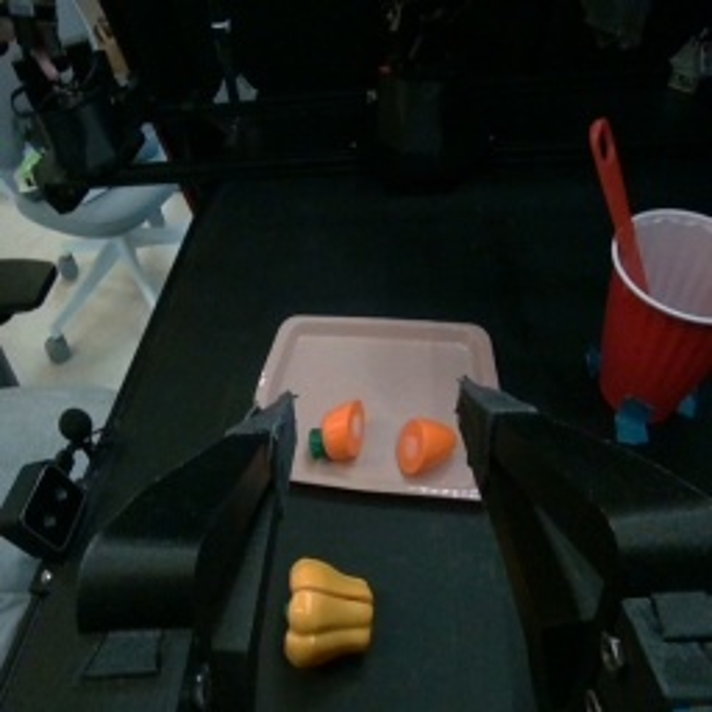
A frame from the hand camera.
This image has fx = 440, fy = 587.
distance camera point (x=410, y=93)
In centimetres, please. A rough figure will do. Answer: Roughly 58 cm from the viewpoint.
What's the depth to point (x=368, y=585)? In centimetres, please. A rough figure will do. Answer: 32 cm from the camera.
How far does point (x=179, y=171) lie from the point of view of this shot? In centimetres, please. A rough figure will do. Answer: I'd estimate 66 cm.
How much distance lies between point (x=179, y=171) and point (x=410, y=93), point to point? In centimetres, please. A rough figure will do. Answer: It's about 35 cm.
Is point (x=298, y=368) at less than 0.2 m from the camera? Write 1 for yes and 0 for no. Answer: 0
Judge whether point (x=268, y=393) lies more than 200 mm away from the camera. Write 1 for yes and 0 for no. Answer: 1
